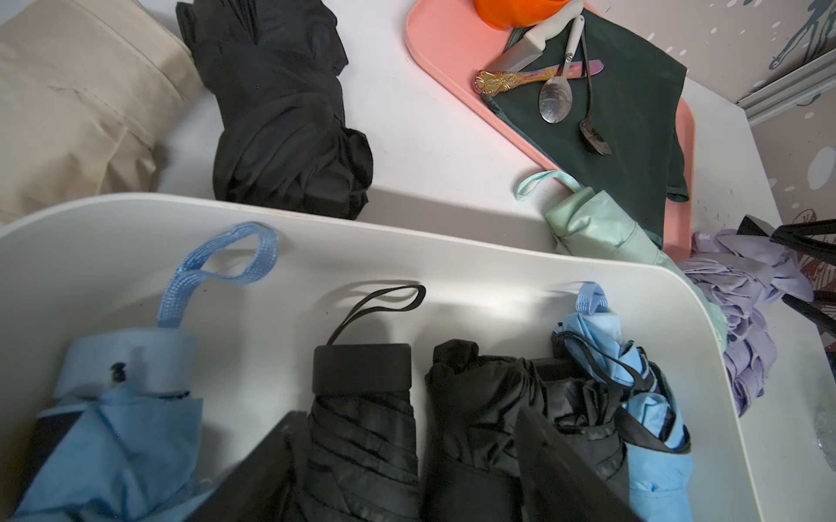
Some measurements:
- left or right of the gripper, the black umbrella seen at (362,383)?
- My answer: left.
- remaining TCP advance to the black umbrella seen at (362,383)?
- Around 0.04 m to go.
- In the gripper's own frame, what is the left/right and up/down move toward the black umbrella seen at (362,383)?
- The gripper should go 0.03 m to the left and 0.04 m down.
